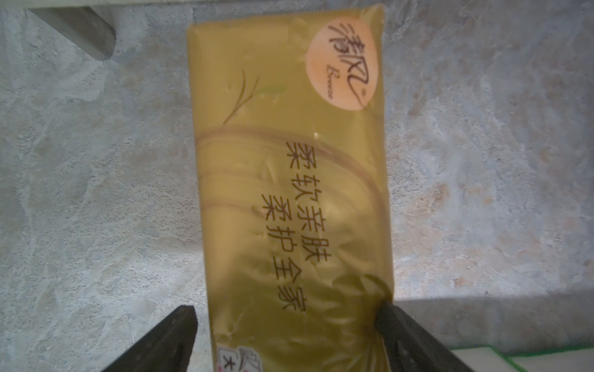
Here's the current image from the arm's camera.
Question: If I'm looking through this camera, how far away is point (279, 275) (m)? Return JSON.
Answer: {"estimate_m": 0.077}

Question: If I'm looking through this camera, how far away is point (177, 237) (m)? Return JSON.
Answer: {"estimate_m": 0.152}

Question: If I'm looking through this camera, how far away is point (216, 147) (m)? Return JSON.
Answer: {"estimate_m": 0.080}

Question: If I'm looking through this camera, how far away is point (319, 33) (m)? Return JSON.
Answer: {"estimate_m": 0.077}

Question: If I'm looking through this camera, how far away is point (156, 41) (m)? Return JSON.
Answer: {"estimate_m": 0.148}

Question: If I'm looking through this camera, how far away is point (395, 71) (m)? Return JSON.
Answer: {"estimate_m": 0.146}

